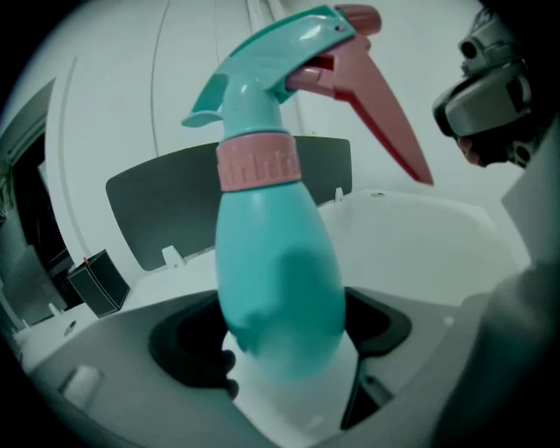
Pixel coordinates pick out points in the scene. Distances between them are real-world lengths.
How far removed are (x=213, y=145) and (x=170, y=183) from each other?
12.4 centimetres

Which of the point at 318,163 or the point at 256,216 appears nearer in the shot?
the point at 256,216

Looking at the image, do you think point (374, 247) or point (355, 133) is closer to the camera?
point (374, 247)

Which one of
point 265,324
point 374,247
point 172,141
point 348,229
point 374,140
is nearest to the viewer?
point 265,324

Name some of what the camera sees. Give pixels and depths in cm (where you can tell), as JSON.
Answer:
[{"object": "pink collar", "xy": [258, 163], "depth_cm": 6.5}, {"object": "pink trigger", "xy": [388, 116]}]

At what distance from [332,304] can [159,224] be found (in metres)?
0.344

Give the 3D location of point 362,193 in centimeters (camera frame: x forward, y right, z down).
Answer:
(55.5, 37.8, -13.7)

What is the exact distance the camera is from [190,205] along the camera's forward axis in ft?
0.852

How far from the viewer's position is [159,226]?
0.760 feet

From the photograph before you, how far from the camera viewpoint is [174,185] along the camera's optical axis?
23.1 cm

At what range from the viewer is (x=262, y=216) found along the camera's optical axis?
64mm

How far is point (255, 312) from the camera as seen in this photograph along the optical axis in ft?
0.202

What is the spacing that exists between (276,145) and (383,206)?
1.540ft

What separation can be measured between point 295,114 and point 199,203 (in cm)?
70.1

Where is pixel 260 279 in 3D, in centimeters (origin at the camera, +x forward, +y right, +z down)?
(6.1, -1.1, 2.8)

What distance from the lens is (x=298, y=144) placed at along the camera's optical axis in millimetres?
356

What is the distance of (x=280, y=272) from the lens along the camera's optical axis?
0.061 meters

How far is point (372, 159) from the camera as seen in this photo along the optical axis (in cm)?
57.6
